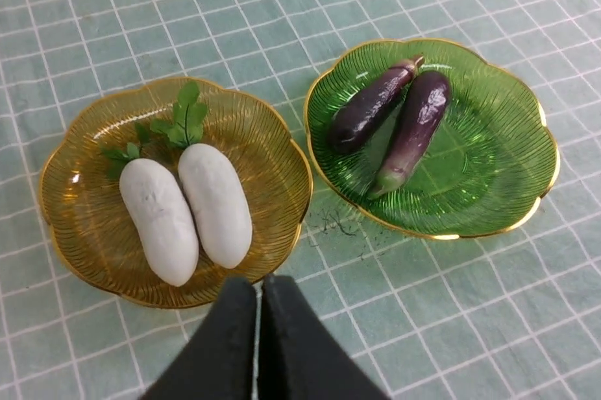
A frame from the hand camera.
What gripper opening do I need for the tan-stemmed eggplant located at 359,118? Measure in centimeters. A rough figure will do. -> Roughly 4 cm
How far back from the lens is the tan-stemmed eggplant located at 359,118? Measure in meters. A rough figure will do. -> Roughly 0.58 m
